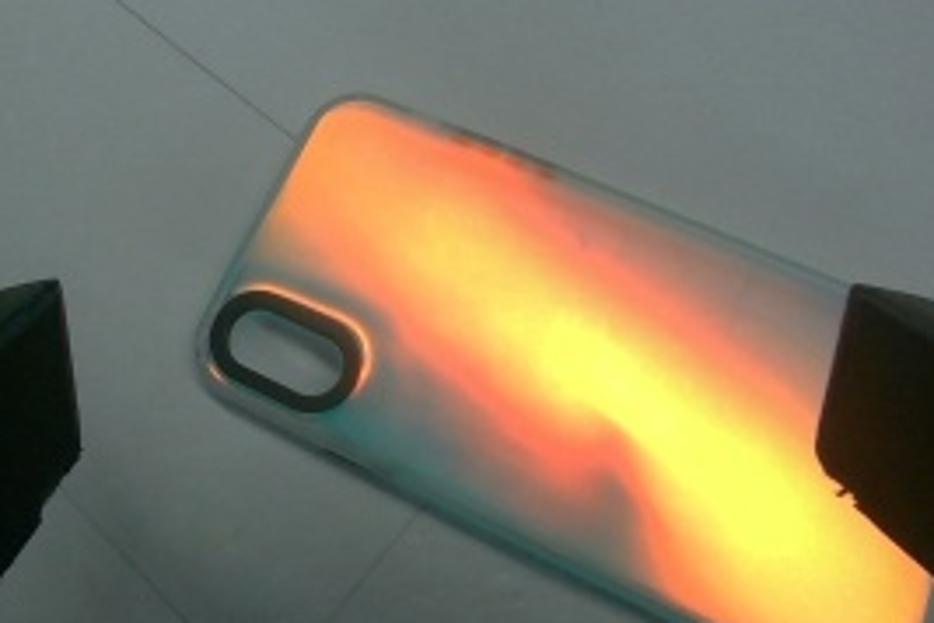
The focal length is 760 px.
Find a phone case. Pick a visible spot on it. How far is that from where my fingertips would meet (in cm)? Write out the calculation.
Where the fingertips would meet: at (433, 313), depth ≈ 11.2 cm
Phone case: at (578, 348), depth ≈ 16.3 cm
Forward = object depth - fingertip depth = 16.3 - 11.2 = 5.1 cm
Right of the fingertips ≈ 3.5 cm
Down from the fingertips ≈ 1.0 cm
Distance = √(forward² + right² + down²) = √(5.1² + 3.5² + 1.0²) = 6.3 cm
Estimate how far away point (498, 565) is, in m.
0.151
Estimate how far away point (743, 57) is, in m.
0.182
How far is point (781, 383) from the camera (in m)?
0.157
